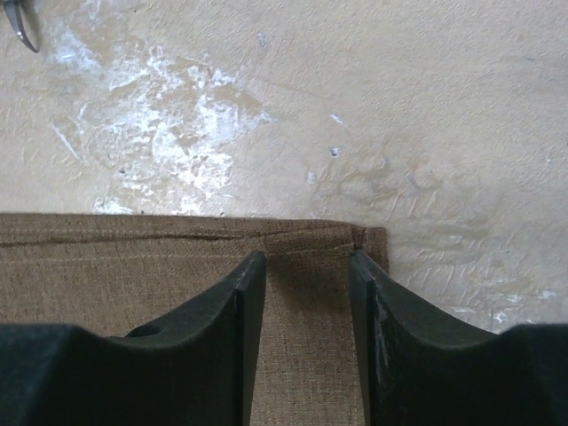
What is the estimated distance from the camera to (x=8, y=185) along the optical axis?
0.625 ft

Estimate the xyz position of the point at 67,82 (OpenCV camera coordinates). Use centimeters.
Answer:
(-9.6, -5.8, 17.7)

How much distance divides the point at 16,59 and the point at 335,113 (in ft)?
0.479

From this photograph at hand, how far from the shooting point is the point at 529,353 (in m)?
0.031

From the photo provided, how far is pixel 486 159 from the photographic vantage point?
14.3 centimetres

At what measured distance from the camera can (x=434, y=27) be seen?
0.142 meters

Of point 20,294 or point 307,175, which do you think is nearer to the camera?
point 307,175

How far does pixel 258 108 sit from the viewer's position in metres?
0.160

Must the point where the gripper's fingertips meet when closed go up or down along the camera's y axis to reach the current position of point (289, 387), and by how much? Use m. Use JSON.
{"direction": "down", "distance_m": 0.061}

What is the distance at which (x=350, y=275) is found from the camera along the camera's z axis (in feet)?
0.469

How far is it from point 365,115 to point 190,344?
117 mm

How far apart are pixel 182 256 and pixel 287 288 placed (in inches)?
1.94

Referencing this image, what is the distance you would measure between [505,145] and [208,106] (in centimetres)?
12.0

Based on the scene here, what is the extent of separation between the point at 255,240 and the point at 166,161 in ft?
0.169

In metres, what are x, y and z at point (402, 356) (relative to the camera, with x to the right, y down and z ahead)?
(0.020, 0.024, 0.063)

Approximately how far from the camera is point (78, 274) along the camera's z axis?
0.613ft

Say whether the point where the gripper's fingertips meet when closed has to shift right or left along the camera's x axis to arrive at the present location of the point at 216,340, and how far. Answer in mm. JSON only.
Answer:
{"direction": "left", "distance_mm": 22}

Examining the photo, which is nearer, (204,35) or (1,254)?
(204,35)

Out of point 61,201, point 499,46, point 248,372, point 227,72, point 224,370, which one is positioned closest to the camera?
point 224,370

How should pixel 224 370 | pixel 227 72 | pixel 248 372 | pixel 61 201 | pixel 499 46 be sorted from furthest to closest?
pixel 61 201, pixel 227 72, pixel 499 46, pixel 248 372, pixel 224 370

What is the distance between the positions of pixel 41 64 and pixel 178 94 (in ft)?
0.219

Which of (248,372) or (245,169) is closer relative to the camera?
(248,372)

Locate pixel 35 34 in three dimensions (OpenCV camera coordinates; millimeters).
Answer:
(-109, -79, 178)

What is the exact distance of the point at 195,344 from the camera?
63 millimetres

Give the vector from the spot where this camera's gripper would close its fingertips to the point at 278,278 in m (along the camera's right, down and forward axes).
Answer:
(-0.011, 0.010, 0.017)

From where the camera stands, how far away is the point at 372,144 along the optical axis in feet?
0.498

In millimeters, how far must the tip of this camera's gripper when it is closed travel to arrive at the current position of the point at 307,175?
35
